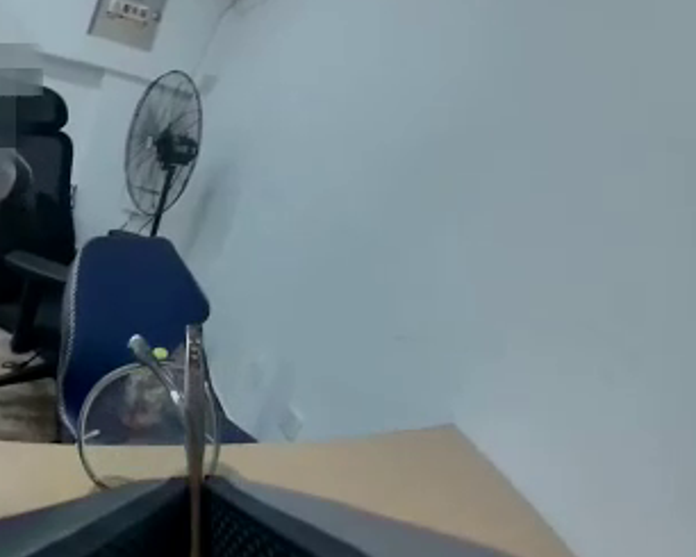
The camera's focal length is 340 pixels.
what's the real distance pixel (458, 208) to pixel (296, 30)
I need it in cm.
about 136.1 centimetres

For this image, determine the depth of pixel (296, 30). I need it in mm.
about 1567 millimetres

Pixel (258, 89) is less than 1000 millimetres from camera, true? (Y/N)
N

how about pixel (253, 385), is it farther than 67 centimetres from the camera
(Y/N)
Y

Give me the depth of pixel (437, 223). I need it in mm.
about 884 millimetres

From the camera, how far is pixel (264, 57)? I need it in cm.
about 177.9 centimetres

